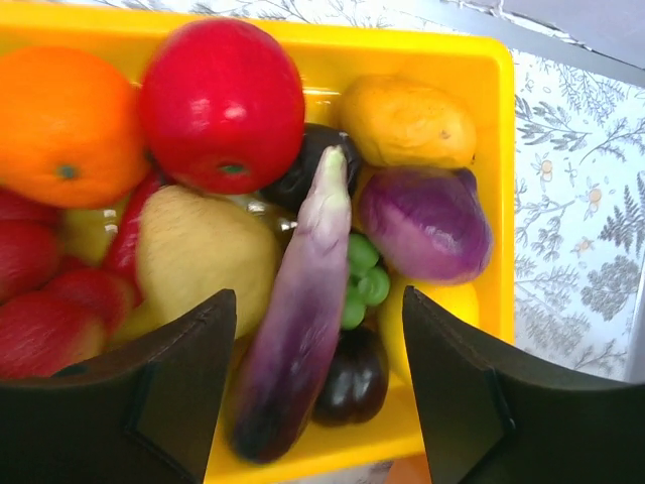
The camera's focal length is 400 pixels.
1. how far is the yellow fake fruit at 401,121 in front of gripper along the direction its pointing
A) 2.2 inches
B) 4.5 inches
B
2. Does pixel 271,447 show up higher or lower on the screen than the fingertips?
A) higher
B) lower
B
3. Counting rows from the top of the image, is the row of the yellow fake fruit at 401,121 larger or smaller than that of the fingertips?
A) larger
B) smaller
B
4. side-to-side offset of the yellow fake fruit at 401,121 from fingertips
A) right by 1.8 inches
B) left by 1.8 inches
A
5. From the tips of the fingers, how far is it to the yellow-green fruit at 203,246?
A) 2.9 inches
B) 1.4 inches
A
